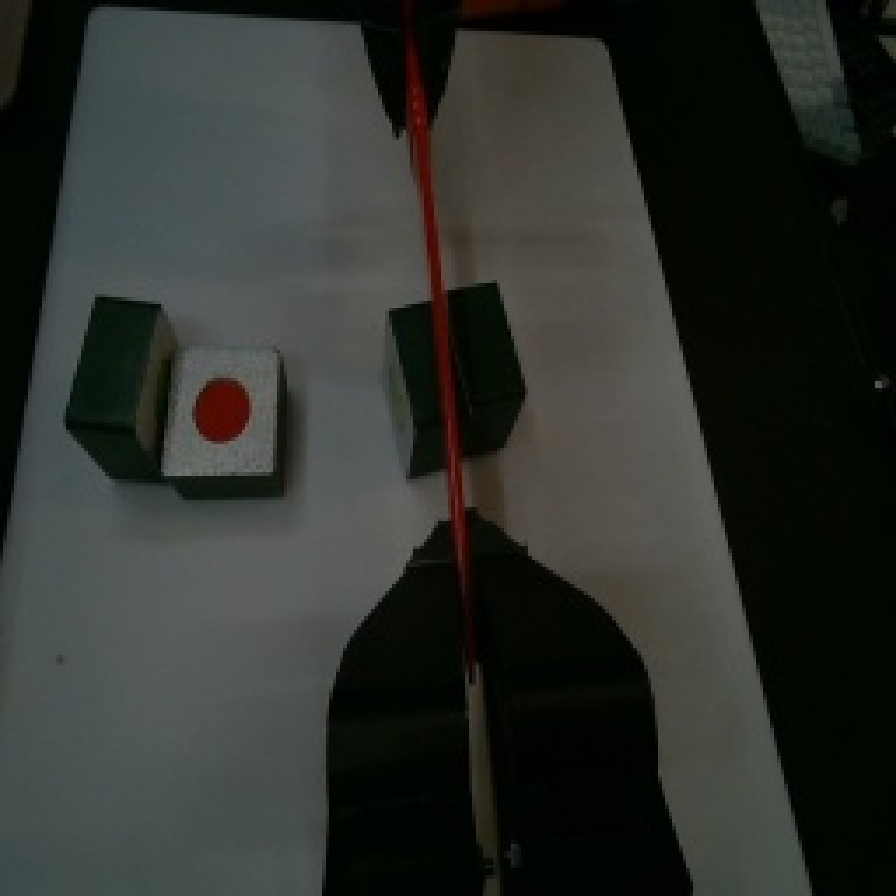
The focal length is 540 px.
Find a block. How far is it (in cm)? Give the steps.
Pixel: (229, 407)
Endpoints: (169, 423), (281, 423)
Span in the image = 281 − 169 = 112 px
Actual span ≈ 3.6 cm
Depth = focal length × actual span ÷ span in the image = 540 × 3.6 ÷ 112 = 17.4 cm
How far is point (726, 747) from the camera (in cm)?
19.3
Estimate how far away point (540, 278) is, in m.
0.252
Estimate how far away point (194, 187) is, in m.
0.241
